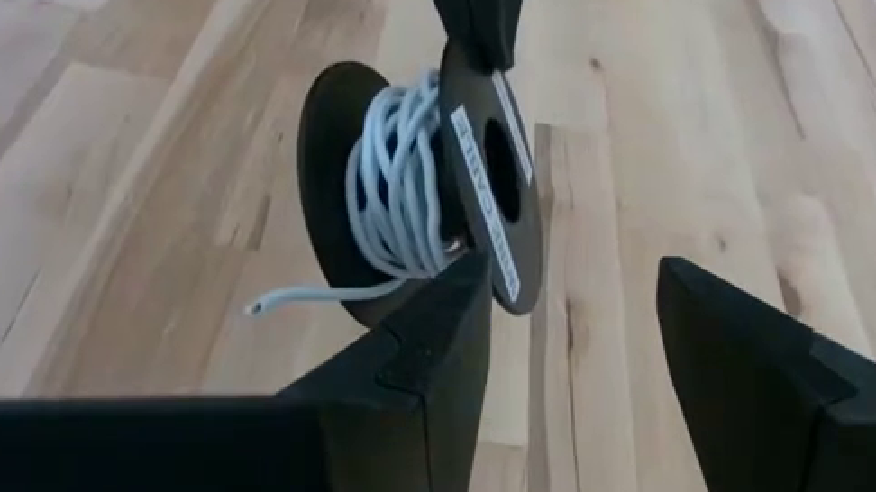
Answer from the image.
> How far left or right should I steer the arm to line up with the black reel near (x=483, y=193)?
Left by 0.7 inches.
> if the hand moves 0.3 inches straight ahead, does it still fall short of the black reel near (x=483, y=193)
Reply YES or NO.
YES.
